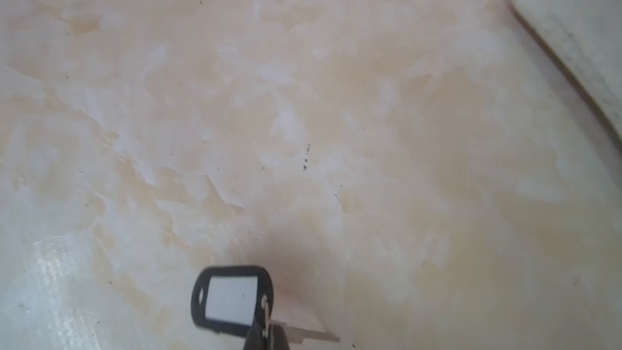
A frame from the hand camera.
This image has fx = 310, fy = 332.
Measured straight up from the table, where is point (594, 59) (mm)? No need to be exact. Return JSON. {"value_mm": 19}
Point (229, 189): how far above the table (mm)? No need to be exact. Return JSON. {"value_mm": 0}
